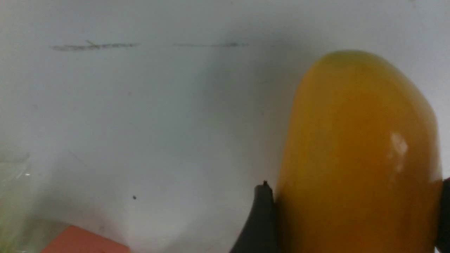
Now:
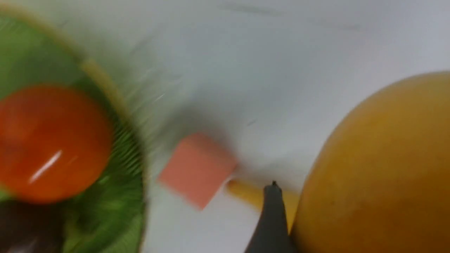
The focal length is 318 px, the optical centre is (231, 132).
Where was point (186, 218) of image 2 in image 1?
out of view
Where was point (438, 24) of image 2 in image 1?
[325, 23]
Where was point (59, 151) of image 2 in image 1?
out of view
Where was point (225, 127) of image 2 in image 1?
[101, 211]
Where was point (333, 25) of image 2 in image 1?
[190, 56]
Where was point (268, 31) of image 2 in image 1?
[109, 81]
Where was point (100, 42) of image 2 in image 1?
out of view
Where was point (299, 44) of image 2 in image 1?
[156, 90]
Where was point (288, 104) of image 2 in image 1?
[169, 167]
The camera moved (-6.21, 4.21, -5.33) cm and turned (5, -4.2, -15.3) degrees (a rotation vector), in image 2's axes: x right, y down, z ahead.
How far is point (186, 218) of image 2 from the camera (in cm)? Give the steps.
Match in image 1: out of view, so can't triangulate
Depth ≈ 24.0 cm
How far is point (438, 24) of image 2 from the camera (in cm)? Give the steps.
Match in image 1: (325, 23)
Lens distortion: small
Corrected for the turn = (325, 23) rotated by (-5, 4.2, 15.3) degrees = (370, 82)
Parallax in x = 370 − 438 = -68 px
Pixels from centre = 370 − 231 = 139 px
Depth = (focal length × move right − pixels from centre × move ahead) / parallax = (318 × (-6.21) − 139 × (-5.33)) / (-68) = (-1974.78 − (-740.87)) / (-68) = -1233.91 / (-68) = 18.1 cm
